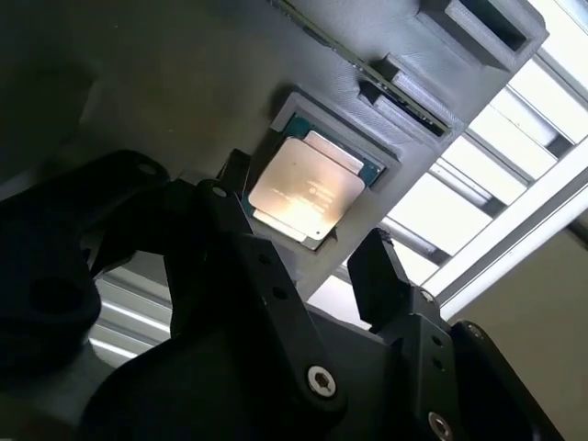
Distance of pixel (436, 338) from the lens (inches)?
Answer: 3.7 inches
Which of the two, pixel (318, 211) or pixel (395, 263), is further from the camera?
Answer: Pixel (318, 211)
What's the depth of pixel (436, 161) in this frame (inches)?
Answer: 7.0 inches
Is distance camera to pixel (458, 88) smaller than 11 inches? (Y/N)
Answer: Y
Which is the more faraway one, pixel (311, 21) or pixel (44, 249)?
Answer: Pixel (311, 21)
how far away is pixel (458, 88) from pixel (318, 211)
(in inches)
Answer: 3.1 inches
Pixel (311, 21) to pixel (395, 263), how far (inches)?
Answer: 3.8 inches
